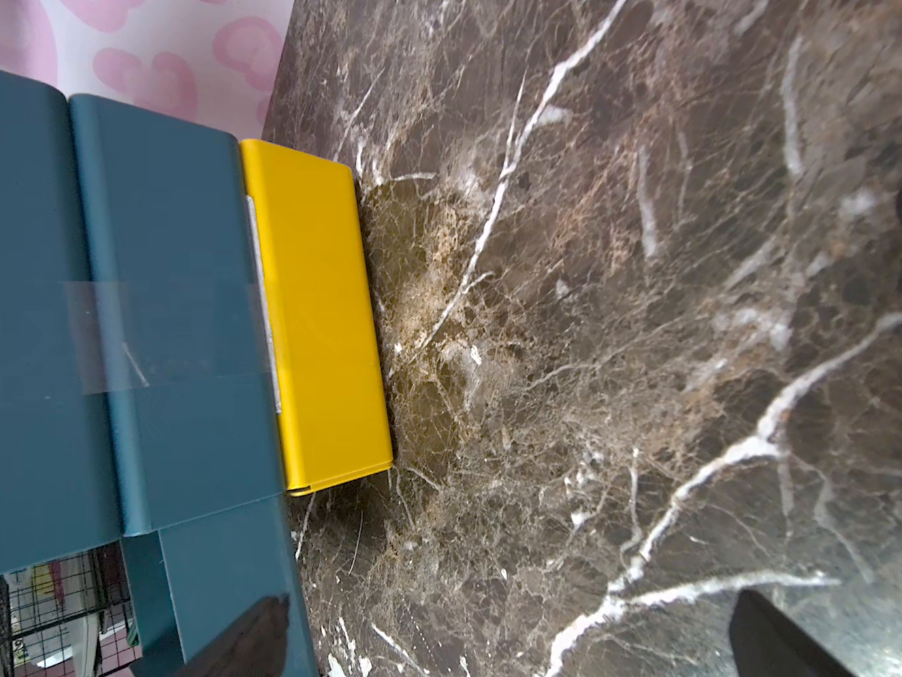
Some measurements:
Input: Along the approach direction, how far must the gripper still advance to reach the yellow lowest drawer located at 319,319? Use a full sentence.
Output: Counting only the direction the gripper points, the yellow lowest drawer located at 319,319 is ahead of the jaw tips by 198 millimeters.
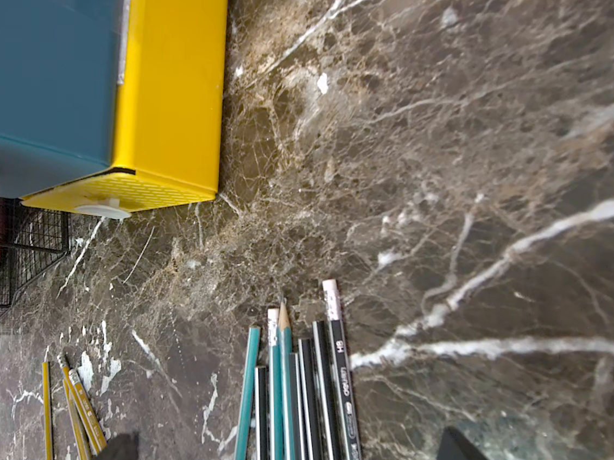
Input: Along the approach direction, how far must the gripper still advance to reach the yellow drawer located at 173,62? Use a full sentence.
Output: Counting only the direction the gripper points, the yellow drawer located at 173,62 is ahead of the jaw tips by 183 millimeters.
